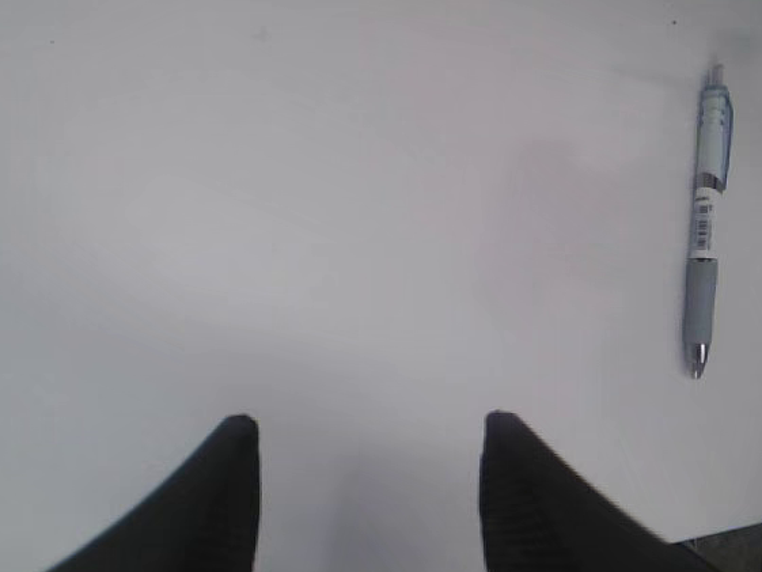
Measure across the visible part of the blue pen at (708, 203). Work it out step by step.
Actual size ≈ 14.9 cm
Edge pixels: (695, 378), (719, 65)
Size in pixels = √((719 − 695)² + (378 − 65)²) = 314 px
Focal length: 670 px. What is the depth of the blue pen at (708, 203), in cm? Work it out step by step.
Depth = focal length × actual size ÷ size in pixels = 670 × 14.9 ÷ 314 = 31.8 cm
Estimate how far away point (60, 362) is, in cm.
28.4
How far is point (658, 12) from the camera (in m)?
0.32
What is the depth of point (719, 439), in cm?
31.1
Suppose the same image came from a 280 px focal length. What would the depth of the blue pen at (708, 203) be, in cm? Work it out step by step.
Depth = focal length × actual size ÷ size in pixels = 280 × 14.9 ÷ 314 = 13.3 cm
